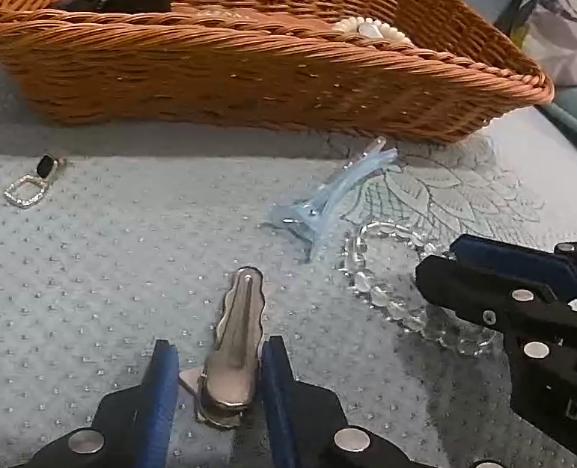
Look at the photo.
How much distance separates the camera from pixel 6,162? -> Depth: 15.8cm.
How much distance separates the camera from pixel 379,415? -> Depth: 12.9cm.
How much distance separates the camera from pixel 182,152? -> Depth: 18.7cm.
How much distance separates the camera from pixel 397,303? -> Depth: 16.1cm.
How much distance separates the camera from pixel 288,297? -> Depth: 15.0cm.
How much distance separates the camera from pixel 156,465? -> Depth: 7.7cm.
